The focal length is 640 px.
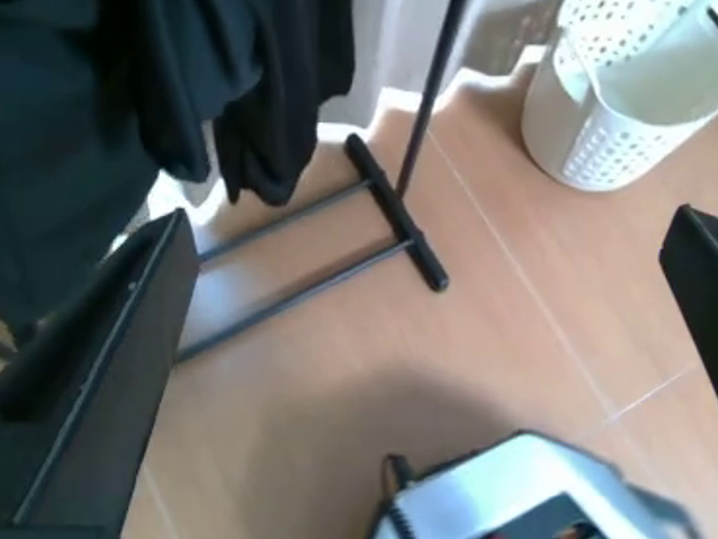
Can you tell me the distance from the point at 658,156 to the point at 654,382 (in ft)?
1.56

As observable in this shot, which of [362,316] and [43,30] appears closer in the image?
[43,30]

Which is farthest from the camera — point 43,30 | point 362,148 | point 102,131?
point 362,148

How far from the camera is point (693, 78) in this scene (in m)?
1.36

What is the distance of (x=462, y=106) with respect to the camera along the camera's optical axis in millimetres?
1521

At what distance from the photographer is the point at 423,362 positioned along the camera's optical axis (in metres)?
1.27

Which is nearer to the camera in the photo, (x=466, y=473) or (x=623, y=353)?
(x=466, y=473)

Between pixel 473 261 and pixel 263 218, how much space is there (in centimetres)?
46.1

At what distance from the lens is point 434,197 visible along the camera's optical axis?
1420 mm

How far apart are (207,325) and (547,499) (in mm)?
713

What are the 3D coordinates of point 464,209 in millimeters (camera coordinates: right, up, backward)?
(237, 136, -1413)

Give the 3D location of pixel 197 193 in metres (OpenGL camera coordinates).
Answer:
(-0.326, 0.155, -1.301)

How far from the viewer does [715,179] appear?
4.900 feet

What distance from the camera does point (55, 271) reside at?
1.794ft

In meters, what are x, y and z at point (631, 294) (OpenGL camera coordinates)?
(0.599, -0.056, -1.365)

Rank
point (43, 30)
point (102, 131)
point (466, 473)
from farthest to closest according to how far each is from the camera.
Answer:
point (466, 473), point (102, 131), point (43, 30)

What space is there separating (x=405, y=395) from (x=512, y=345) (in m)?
0.25

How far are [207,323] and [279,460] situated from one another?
0.30m

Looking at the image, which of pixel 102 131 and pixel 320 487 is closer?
pixel 102 131

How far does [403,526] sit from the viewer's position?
0.91 metres

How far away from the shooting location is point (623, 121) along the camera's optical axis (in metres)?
1.17

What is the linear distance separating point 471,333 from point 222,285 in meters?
0.52

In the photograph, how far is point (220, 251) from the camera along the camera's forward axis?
1326 mm
